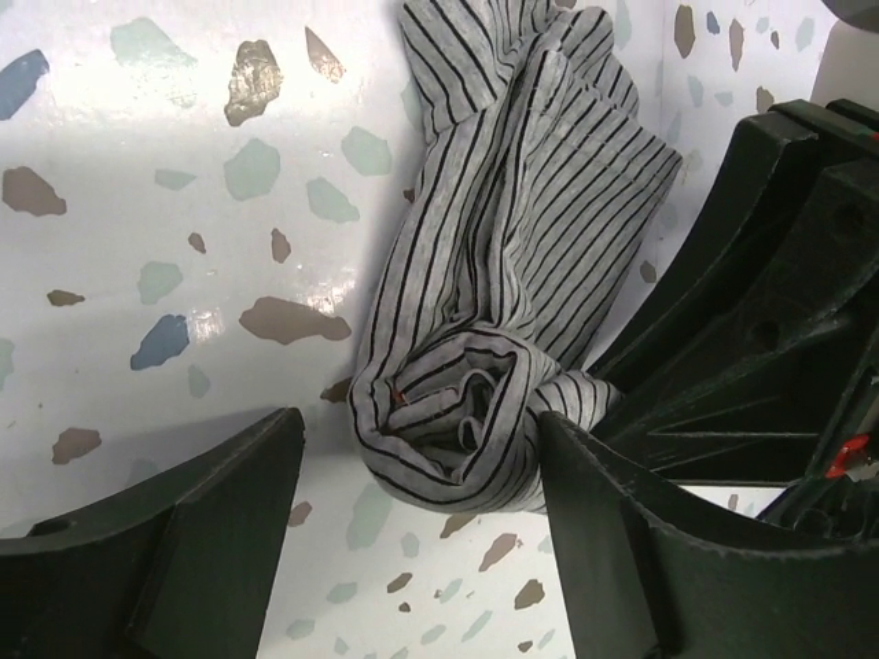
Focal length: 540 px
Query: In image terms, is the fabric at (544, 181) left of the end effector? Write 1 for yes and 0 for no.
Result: 0
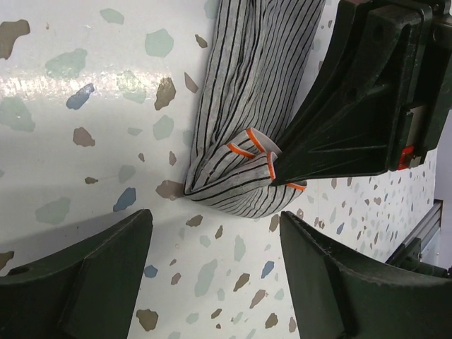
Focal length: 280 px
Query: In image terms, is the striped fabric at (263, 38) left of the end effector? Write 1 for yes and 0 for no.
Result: 0
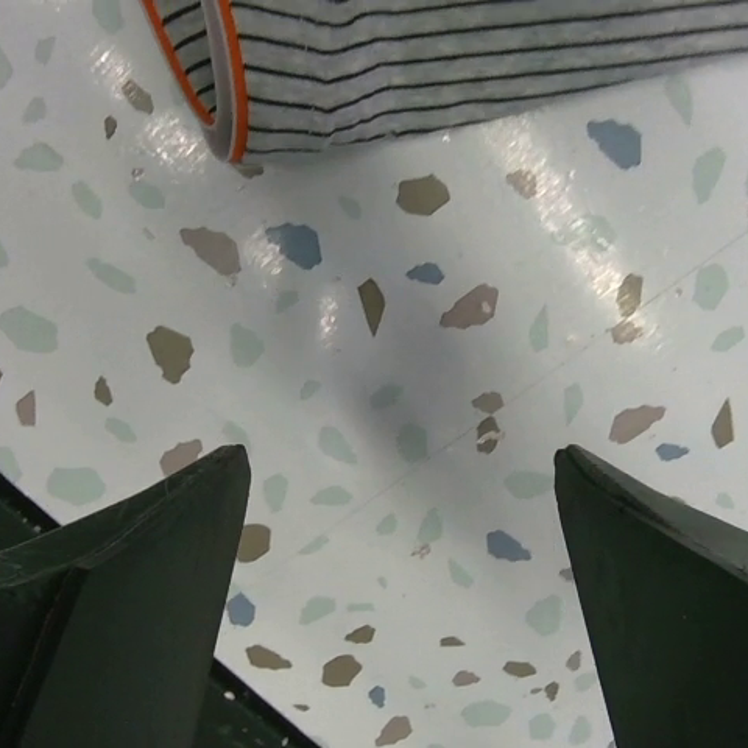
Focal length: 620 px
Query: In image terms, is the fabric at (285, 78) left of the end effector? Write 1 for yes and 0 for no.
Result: 1
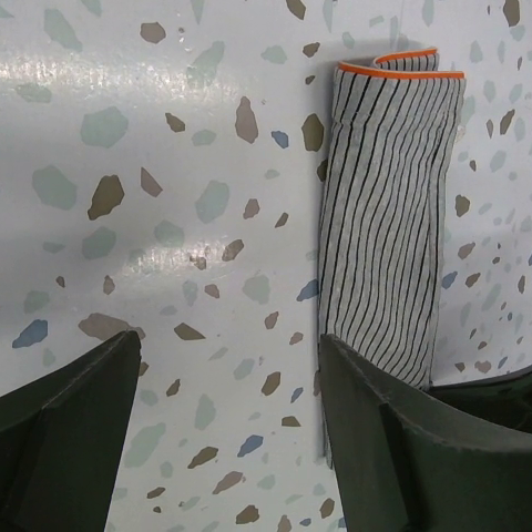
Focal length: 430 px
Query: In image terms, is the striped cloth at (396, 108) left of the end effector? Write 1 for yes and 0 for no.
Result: 0
